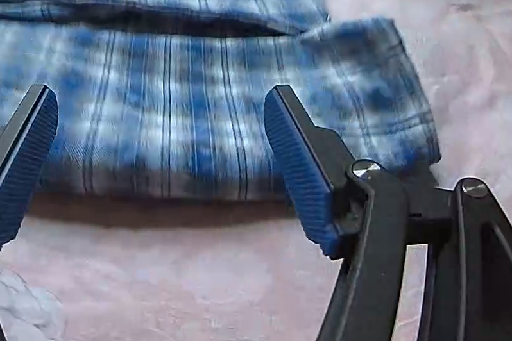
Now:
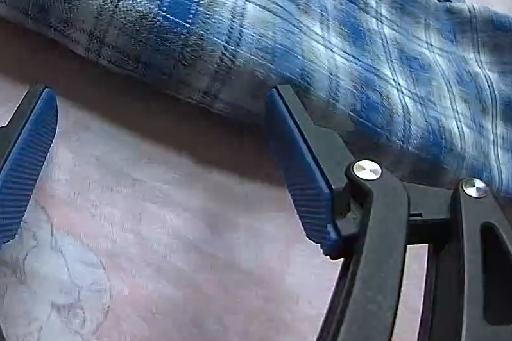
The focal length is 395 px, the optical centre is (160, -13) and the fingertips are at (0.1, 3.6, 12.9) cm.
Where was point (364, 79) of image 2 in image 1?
[198, 141]
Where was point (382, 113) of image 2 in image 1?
[215, 160]
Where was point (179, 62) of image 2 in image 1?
[62, 175]
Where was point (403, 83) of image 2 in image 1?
[244, 128]
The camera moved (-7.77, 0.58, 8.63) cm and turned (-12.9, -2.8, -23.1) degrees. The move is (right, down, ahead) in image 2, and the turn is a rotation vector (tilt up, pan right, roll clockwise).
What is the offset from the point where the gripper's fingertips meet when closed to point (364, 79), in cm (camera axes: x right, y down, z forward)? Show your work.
In image 1: (198, 141)
Lens distortion: too large to triangulate
Depth by eye ≈ 14.3 cm
Right of the camera ≈ 8.4 cm
Down from the camera ≈ 3.8 cm
Offset = (right, down, depth) − fingertips = (8.4, 3.8, 14.3) − (0.1, 3.6, 12.9) = (8.3, 0.2, 1.4) cm
Would the fingertips close on that exact spot? no
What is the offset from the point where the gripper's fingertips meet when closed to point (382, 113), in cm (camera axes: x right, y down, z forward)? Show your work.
In image 1: (215, 160)
Lens distortion: too large to triangulate
Depth by eye ≈ 13.3 cm
Right of the camera ≈ 8.8 cm
Down from the camera ≈ 5.0 cm
Offset = (right, down, depth) − fingertips = (8.8, 5.0, 13.3) − (0.1, 3.6, 12.9) = (8.7, 1.4, 0.4) cm
Would the fingertips close on that exact spot? no
